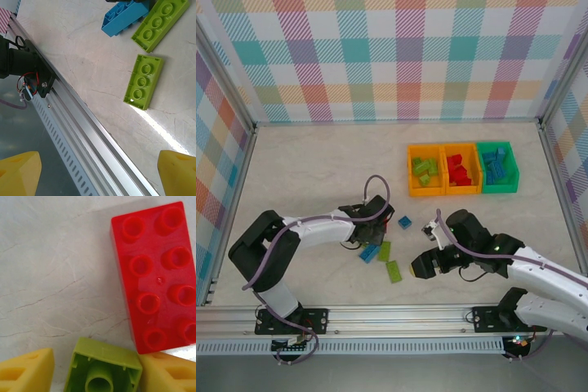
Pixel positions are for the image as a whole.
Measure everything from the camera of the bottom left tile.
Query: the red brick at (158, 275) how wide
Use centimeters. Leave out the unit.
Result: 3.2
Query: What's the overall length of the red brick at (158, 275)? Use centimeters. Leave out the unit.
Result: 6.2
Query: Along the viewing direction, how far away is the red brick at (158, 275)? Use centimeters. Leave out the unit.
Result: 7.3
